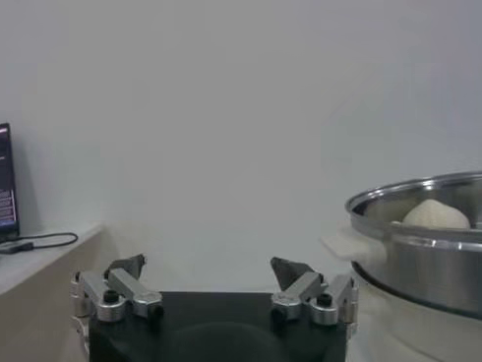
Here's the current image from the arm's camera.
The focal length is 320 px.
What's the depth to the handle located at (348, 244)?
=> Its depth is about 34.9 centimetres.
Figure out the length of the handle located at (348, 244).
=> Maybe 6.8 centimetres.
